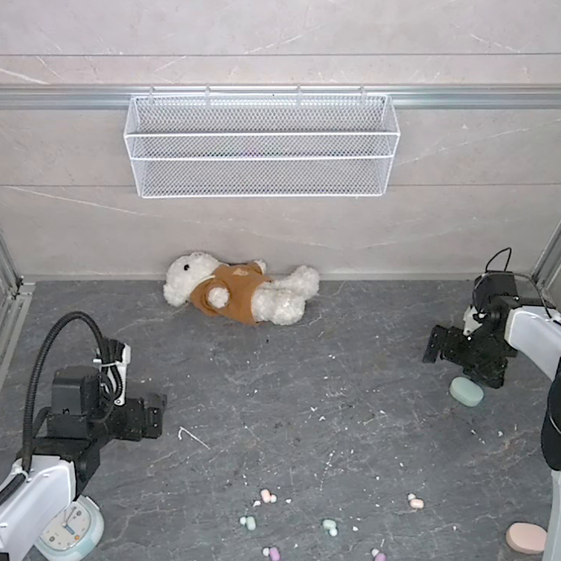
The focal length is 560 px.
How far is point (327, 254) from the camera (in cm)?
122.0
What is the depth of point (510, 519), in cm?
90.0
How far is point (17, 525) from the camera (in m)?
0.507
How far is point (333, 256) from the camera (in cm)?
122.8
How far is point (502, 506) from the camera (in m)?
0.906
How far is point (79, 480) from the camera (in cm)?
62.9
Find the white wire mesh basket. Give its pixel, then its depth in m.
(262, 152), 0.959 m
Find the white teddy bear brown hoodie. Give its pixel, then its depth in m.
(243, 289), 1.092 m
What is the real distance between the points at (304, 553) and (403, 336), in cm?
49.0
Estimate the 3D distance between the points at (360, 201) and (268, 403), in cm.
44.4
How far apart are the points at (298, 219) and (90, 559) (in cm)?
73.7
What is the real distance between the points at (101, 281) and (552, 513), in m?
0.954
